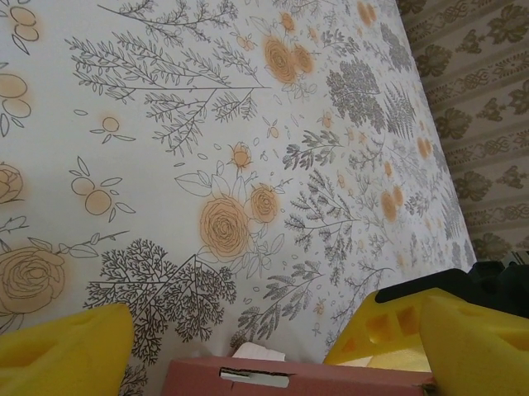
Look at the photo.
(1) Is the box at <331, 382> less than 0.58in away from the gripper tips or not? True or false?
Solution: false
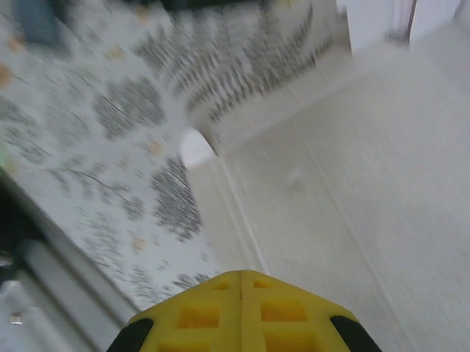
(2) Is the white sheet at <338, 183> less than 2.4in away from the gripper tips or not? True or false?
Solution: false
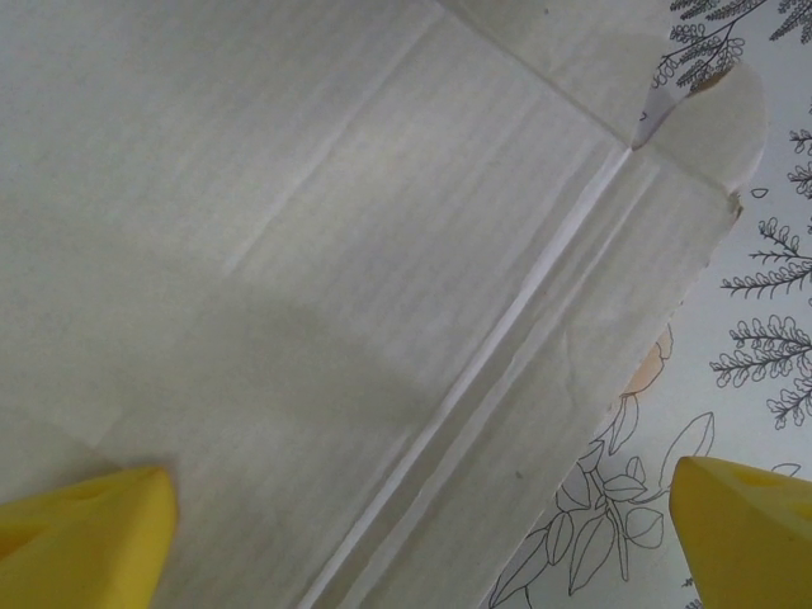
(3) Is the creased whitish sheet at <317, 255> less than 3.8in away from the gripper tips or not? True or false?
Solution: true
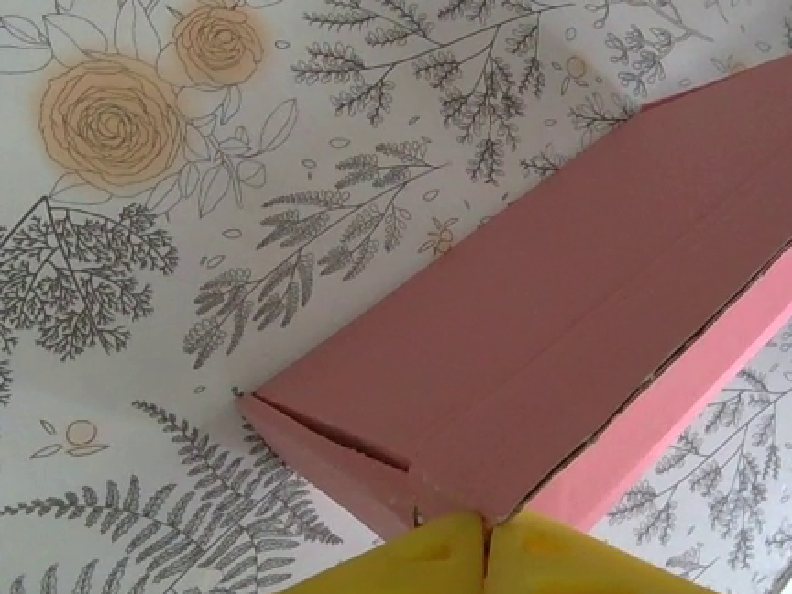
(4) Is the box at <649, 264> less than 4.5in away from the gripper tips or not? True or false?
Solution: true
